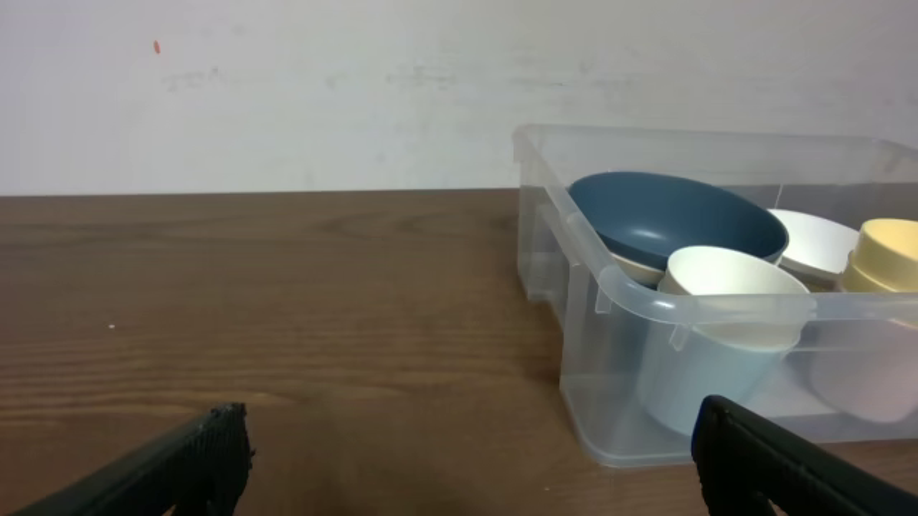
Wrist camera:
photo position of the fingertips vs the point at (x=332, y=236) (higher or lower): lower
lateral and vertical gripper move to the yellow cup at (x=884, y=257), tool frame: 24.8 cm right / 4.6 cm down
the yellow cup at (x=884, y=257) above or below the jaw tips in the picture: above
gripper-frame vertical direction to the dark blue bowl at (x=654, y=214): down
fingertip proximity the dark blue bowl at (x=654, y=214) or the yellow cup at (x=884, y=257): the yellow cup
